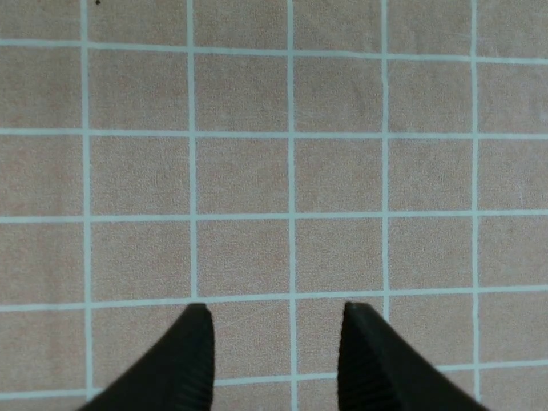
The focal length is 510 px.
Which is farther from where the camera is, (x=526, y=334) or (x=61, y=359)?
(x=526, y=334)

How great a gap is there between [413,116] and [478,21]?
60 millimetres

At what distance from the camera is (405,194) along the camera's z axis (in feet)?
0.85

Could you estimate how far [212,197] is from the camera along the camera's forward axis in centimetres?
24.2

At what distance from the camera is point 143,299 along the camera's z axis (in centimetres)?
23.7

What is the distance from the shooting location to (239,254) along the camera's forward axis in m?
0.24

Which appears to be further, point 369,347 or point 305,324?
point 305,324

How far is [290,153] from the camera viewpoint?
249 mm

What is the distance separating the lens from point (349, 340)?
10.5 cm

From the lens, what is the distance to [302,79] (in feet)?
0.82

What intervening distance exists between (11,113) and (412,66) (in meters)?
0.19

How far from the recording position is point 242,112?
24.5 cm

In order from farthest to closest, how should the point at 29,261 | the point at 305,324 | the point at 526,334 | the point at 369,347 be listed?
the point at 526,334
the point at 305,324
the point at 29,261
the point at 369,347

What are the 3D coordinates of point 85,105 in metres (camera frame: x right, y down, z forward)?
(-0.085, -0.045, 0.233)

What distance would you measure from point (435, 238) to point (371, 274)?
1.49 inches

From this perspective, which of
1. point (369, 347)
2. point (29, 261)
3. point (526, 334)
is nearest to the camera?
point (369, 347)

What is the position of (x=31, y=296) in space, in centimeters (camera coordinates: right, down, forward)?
(-10.8, 4.0, 22.8)

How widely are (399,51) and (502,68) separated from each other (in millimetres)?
56

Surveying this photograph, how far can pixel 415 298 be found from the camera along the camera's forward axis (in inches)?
10.27

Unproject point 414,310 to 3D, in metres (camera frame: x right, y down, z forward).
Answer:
(0.071, 0.053, 0.261)

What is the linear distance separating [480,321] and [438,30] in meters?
0.15

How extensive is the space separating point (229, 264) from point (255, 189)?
0.04m

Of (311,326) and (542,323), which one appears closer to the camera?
(311,326)
